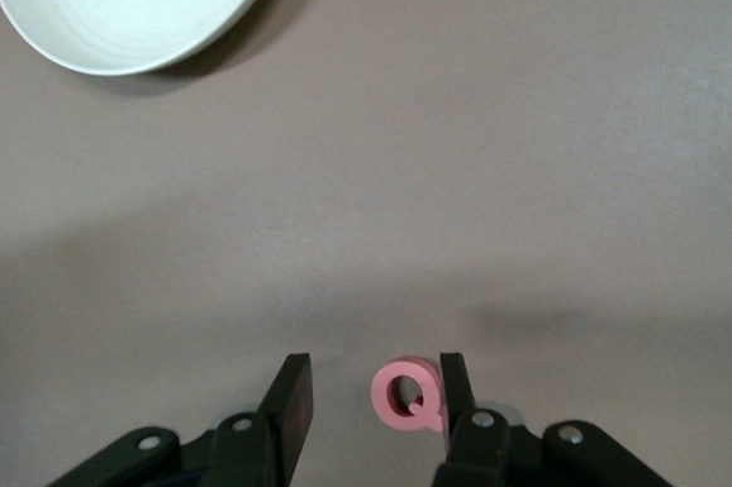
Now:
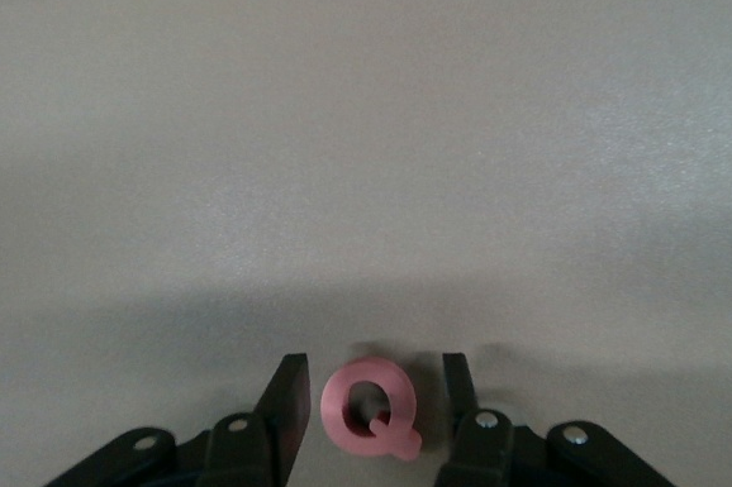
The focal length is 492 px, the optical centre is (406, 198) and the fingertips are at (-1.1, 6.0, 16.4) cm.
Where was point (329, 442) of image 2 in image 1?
[380, 421]
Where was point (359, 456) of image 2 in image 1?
[403, 430]
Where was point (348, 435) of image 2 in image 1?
[394, 415]
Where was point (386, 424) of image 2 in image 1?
[421, 406]
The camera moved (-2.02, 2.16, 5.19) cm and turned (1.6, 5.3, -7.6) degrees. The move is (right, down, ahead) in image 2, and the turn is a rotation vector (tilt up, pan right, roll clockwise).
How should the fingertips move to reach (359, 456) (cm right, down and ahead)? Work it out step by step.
In image 1: (403, 430)
Lens distortion: small
Corrected for the turn = (403, 430) rotated by (-1.6, -5.3, 7.6) degrees = (325, 443)
Shift in x = 325 − 359 = -34 px
Pixels from centre = 325 − 406 = -81 px
Depth = (focal length × move right − pixels from centre × move ahead) / shift = (492 × (-2.02) − (-81) × 5.19) / (-34) = (-993.84 − (-420.39)) / (-34) = -573.45 / (-34) = 16.9 cm
Right of the camera ≈ -1.7 cm
Down from the camera ≈ 9.0 cm
From the fingertips = (right, down, depth) − fingertips = (-1.7, 9.0, 16.9) − (-1.1, 6.0, 16.4) = (-0.6, 3.0, 0.5) cm
Between the fingers? no
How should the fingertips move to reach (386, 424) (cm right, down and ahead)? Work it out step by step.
In image 1: (421, 406)
Lens distortion: small
Corrected for the turn = (421, 406) rotated by (-1.6, -5.3, 7.6) degrees = (346, 420)
Shift in x = 346 − 386 = -40 px
Pixels from centre = 346 − 406 = -60 px
Depth = (focal length × move right − pixels from centre × move ahead) / shift = (492 × (-2.02) − (-60) × 5.19) / (-40) = (-993.84 − (-311.4)) / (-40) = -682.44 / (-40) = 17.1 cm
Right of the camera = (x − centre x) × depth / focal length = (386 − 406) × 17.1 / 492 = -0.7 cm
Down from the camera = (y − centre y) × depth / focal length = (424 − 198) × 17.1 / 492 = 7.9 cm
From the fingertips = (right, down, depth) − fingertips = (-0.7, 7.9, 17.1) − (-1.1, 6.0, 16.4) = (0.4, 1.9, 0.7) cm
Between the fingers? no
